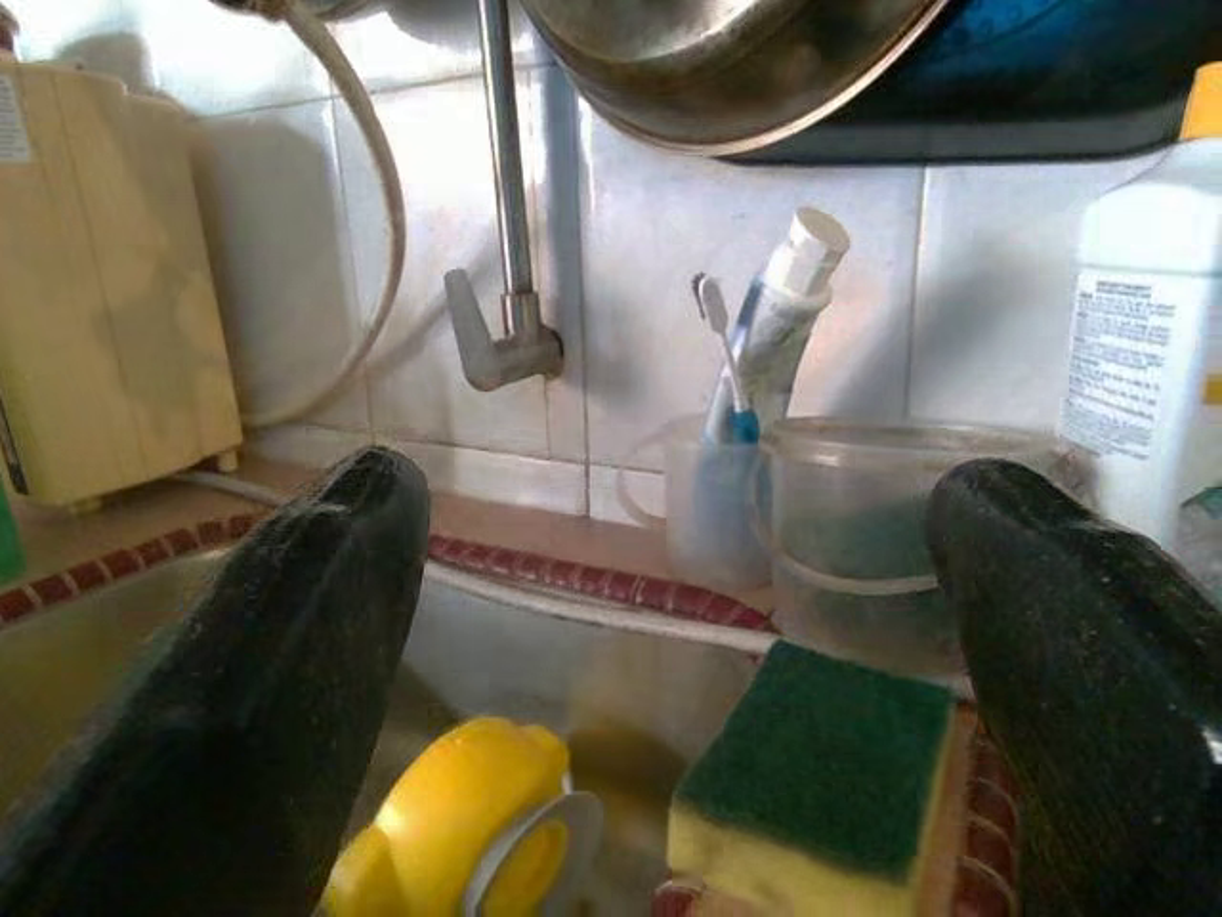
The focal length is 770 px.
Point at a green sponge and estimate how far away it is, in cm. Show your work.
Location: (804, 807)
Edge pixels: (702, 758), (932, 808)
Size in pixels = sqrt((932 - 702)^2 + (808 - 758)^2) = 235 px
True size ≈ 6.5 cm
Depth = focal length * true size / size in pixels = 770 * 6.5 / 235 = 21.3 cm
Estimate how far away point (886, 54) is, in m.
0.297
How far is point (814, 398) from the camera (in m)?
0.402
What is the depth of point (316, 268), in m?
0.559
